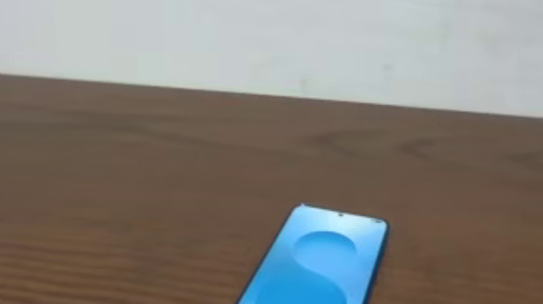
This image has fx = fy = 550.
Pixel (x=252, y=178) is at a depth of 46.7 cm.
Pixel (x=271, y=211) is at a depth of 42.4 cm.
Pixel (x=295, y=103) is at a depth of 60.3 cm.
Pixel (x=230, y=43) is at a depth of 60.1 cm.
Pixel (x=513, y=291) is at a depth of 34.1 cm.
